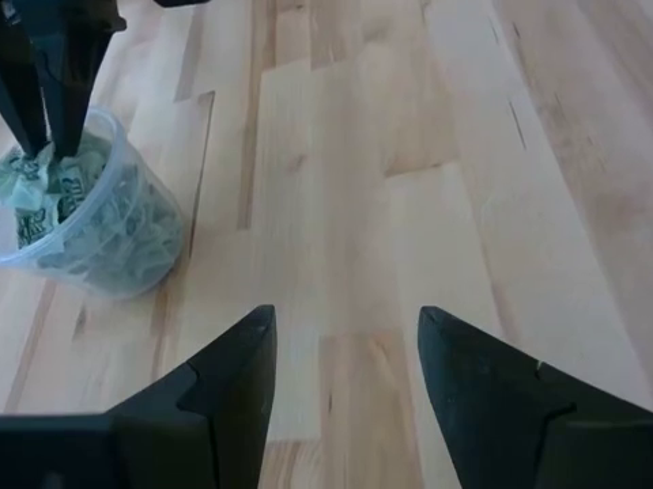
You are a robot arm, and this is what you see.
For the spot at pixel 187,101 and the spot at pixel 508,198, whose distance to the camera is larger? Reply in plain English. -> When the spot at pixel 187,101 and the spot at pixel 508,198 are compared by camera distance, the farther is the spot at pixel 187,101.
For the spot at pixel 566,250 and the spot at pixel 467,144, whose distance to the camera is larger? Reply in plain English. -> When the spot at pixel 566,250 and the spot at pixel 467,144 are compared by camera distance, the farther is the spot at pixel 467,144.
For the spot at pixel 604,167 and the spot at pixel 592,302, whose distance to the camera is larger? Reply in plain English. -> When the spot at pixel 604,167 and the spot at pixel 592,302 are compared by camera distance, the farther is the spot at pixel 604,167.
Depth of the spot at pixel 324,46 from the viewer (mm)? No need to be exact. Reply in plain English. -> The z-distance from the camera to the spot at pixel 324,46 is 348 millimetres.
